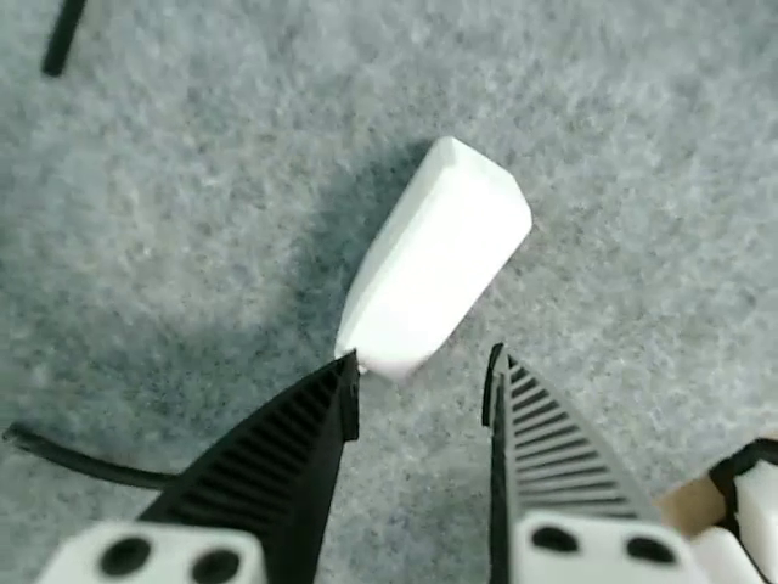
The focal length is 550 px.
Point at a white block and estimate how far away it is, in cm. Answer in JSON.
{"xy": [430, 260], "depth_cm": 11.5}
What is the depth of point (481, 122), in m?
0.123
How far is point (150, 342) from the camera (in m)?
0.147
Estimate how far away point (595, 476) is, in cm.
8.6
